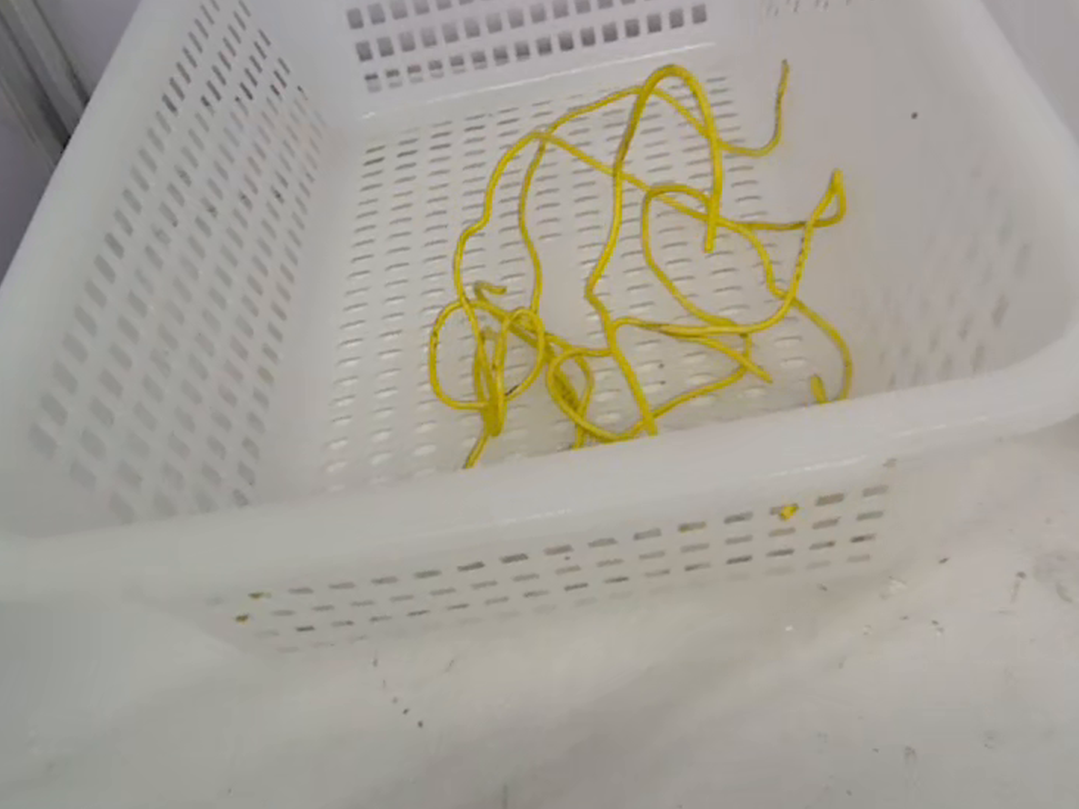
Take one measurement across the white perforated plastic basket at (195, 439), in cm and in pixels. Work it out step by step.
Real span ≈ 26.2 cm
Opposite edges: (7, 281), (1060, 130)
Span in the image = √((1060 − 7)² + (281 − 130)²) = 1064 px
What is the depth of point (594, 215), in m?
0.401
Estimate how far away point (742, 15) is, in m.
0.446
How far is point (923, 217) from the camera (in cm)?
27.3
